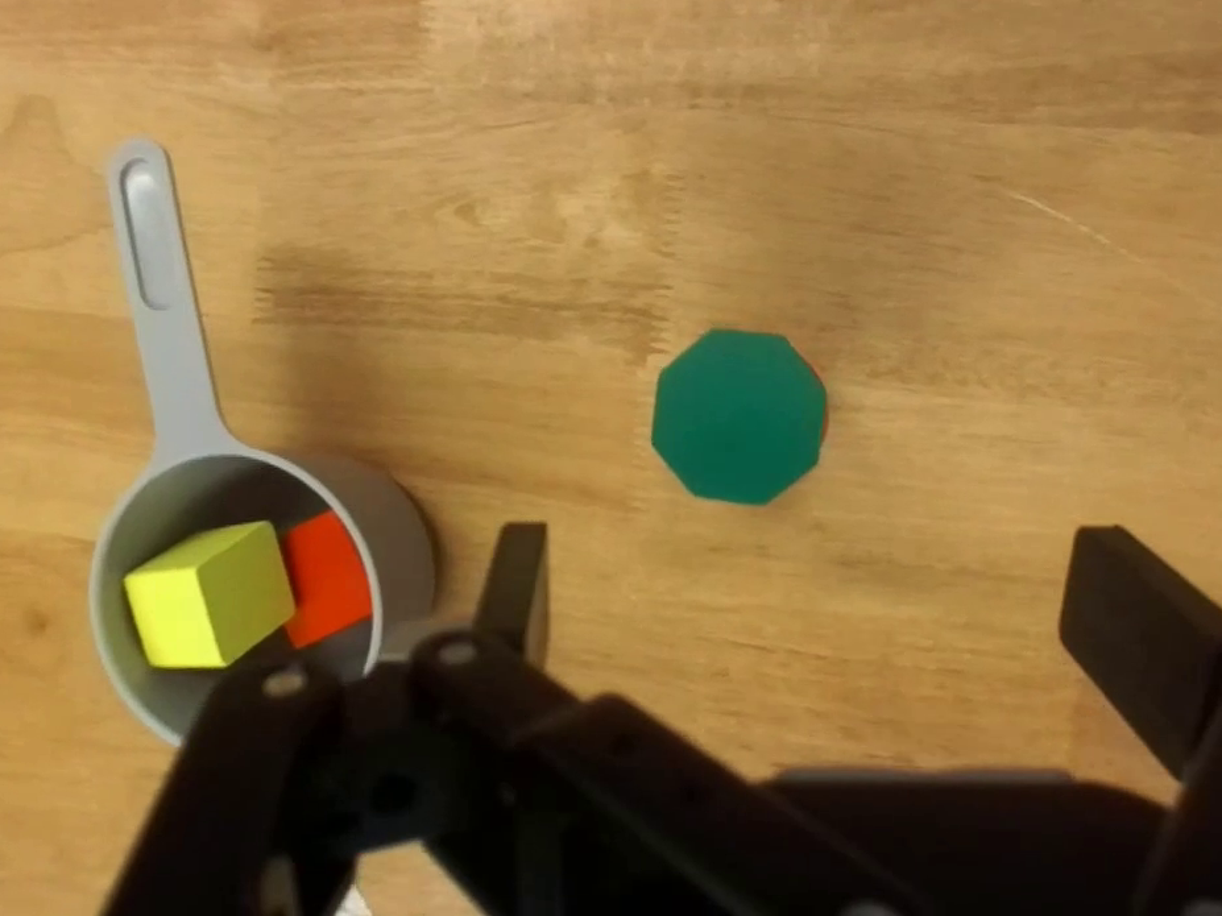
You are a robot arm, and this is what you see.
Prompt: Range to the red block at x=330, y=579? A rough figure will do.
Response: That's 28 cm.

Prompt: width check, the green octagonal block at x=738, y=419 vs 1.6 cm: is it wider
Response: Yes.

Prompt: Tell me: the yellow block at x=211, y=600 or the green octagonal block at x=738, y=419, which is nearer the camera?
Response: It looks like the green octagonal block is nearer.

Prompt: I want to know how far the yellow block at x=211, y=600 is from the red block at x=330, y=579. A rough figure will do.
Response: It's about 3 cm.

